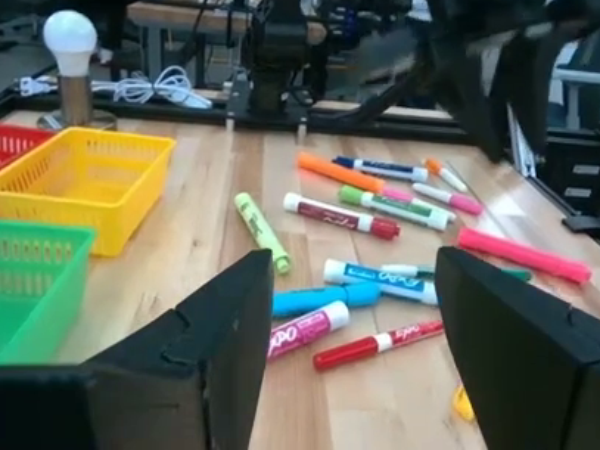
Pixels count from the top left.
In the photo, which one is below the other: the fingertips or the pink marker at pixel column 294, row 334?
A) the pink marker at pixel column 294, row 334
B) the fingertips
A

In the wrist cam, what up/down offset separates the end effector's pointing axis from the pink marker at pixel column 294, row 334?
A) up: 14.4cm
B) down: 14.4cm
B

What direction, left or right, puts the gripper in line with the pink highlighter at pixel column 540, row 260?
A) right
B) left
A

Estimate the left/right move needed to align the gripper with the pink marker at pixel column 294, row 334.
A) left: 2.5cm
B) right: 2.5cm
A

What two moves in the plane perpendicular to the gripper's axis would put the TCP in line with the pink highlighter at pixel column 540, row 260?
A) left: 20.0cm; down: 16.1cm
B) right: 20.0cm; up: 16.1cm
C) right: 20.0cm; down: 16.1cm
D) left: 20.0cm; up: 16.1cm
C

